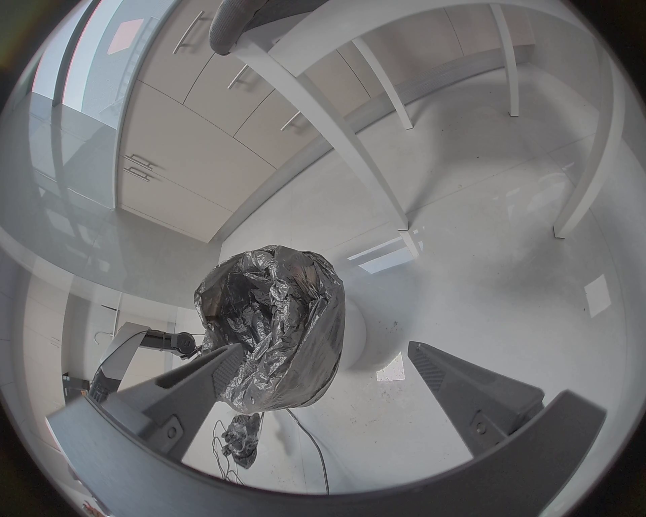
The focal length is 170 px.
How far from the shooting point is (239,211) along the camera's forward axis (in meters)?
0.95

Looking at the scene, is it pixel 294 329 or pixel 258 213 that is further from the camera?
pixel 258 213

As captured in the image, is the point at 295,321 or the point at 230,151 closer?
the point at 295,321

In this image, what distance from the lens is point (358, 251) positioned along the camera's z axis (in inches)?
17.17

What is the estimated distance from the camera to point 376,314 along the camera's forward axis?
355 mm

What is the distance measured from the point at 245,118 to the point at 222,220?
0.61m

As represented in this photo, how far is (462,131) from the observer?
323 millimetres

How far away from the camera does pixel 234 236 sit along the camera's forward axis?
3.438 ft

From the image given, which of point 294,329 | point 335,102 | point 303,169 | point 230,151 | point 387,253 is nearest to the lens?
point 294,329

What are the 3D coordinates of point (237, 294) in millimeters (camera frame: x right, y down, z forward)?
(-162, 65, 306)

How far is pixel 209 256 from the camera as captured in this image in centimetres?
108.0

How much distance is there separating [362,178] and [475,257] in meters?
0.25

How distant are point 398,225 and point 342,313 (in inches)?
9.87

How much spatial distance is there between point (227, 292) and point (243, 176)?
601 mm

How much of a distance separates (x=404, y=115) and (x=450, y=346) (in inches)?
23.85

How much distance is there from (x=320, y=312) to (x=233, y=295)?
0.21 meters

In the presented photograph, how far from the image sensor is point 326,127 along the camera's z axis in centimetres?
17.5

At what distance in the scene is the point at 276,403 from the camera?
16.3 cm

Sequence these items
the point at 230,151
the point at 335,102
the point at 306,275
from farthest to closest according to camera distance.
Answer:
the point at 230,151 > the point at 335,102 > the point at 306,275

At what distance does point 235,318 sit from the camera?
30.3 centimetres

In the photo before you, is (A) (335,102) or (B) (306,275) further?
(A) (335,102)

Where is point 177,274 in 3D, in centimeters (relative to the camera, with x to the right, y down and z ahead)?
(-88.4, 8.9, 86.2)

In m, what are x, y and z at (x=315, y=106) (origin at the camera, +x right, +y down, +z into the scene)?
(-0.008, -0.165, 0.151)
